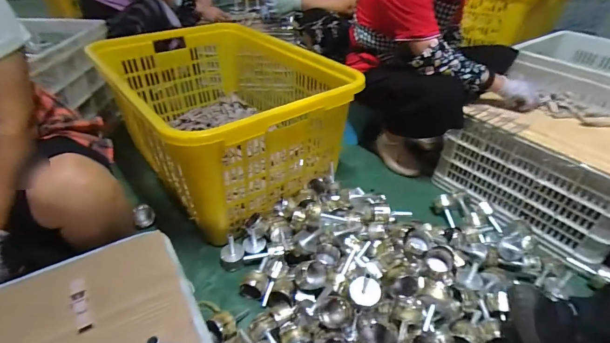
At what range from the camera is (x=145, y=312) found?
0.48 meters

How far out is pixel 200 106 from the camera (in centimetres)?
148.2

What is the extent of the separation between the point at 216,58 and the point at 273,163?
55.5 centimetres

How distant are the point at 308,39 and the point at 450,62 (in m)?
0.72

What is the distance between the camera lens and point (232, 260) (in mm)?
895

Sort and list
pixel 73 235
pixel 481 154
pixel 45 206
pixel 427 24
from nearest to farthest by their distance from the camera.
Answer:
pixel 45 206 → pixel 73 235 → pixel 427 24 → pixel 481 154

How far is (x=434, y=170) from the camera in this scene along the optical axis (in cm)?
121.5

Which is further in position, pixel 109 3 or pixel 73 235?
pixel 109 3

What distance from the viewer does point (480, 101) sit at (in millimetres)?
1078

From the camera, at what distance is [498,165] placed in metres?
1.02

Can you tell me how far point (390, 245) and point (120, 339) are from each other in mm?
555

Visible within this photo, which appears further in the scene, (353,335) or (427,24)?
(427,24)

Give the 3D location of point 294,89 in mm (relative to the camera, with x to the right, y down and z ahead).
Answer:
(-41, -308, 1265)

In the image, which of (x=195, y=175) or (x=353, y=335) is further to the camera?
(x=195, y=175)

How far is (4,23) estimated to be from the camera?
0.56 meters

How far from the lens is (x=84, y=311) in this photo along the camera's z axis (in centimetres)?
47.8

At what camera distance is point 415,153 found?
1.28 metres

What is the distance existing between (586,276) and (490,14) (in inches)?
52.73

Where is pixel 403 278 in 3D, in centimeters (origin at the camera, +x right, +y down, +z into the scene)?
(22.9, 24.9, 78.1)

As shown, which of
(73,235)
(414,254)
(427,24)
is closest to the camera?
(73,235)

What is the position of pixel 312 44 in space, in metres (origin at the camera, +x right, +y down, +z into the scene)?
(0.032, -0.568, 1.502)

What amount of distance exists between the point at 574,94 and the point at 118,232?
1.37m

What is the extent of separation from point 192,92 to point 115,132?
348 mm
